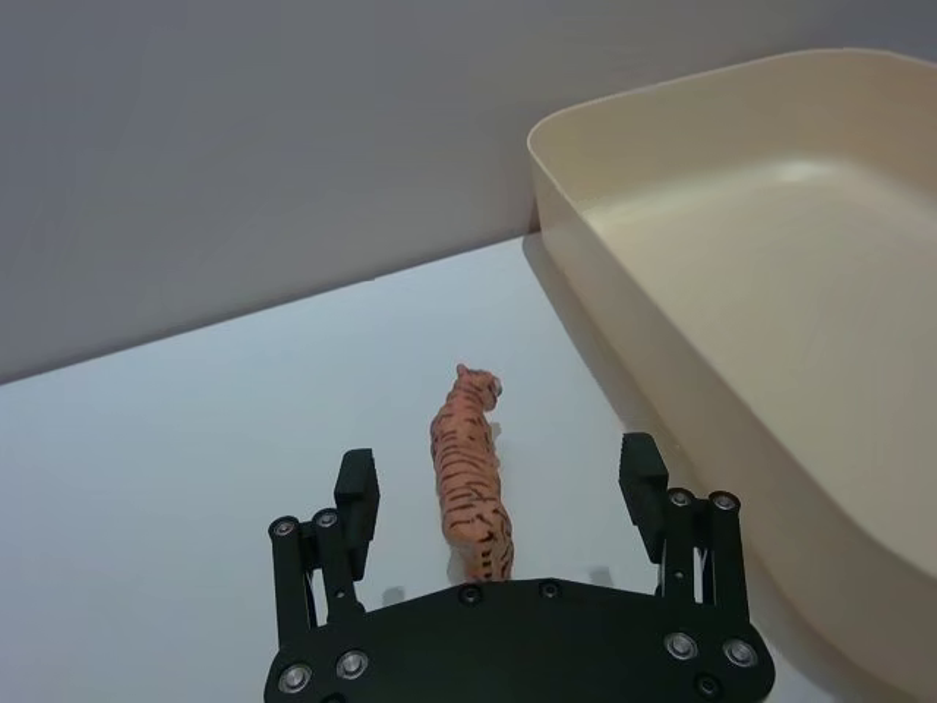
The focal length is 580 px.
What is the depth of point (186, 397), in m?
0.330
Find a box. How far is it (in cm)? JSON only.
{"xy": [658, 95], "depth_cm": 37.2}
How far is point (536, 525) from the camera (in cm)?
24.9
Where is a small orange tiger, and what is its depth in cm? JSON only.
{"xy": [470, 482], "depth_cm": 21.1}
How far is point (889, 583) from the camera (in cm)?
14.9
